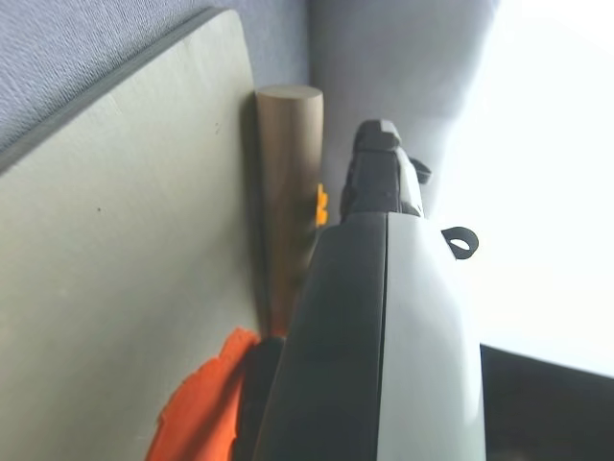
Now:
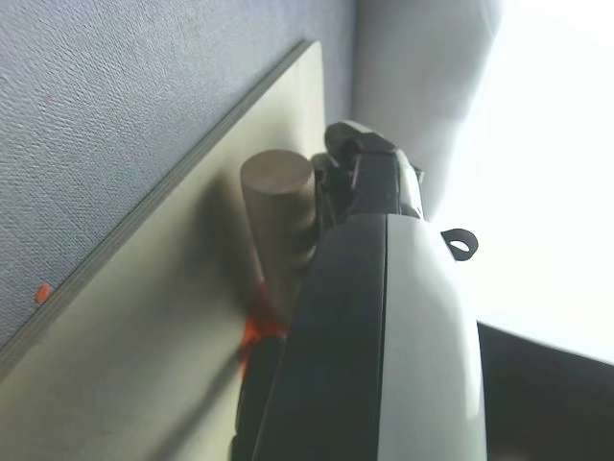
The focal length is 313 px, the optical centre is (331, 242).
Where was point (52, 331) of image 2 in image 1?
out of view
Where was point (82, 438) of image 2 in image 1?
out of view
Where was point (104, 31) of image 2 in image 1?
out of view
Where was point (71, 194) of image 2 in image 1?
out of view
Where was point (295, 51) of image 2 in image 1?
[184, 23]
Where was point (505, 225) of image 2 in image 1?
[505, 240]
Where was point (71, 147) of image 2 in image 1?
out of view
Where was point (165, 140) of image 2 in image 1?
out of view
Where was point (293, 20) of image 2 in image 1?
out of view
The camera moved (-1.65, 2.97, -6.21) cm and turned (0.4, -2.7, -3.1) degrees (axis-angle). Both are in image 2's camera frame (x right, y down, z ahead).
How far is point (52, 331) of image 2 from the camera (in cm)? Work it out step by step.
In image 1: out of view, so can't triangulate
Estimated depth ≈ 6.8 cm
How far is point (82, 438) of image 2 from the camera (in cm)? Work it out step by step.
In image 1: out of view, so can't triangulate
Estimated depth ≈ 8.2 cm
